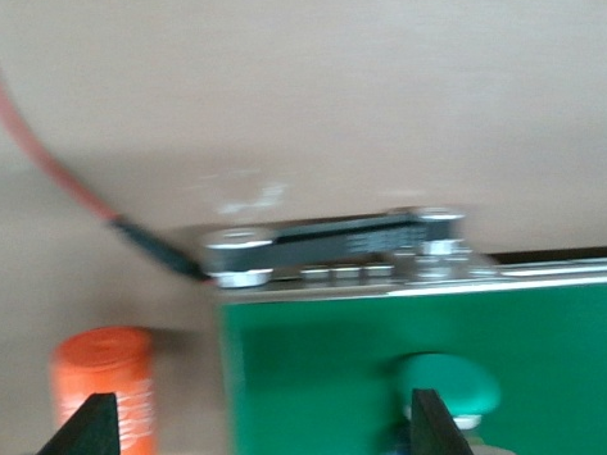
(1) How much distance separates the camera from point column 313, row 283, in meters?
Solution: 0.225
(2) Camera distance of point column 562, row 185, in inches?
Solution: 11.4
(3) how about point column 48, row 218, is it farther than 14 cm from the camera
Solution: Yes.
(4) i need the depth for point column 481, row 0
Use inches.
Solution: 10.2
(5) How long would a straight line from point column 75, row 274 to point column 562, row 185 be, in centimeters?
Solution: 28.5
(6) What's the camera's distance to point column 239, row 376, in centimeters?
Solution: 23.0
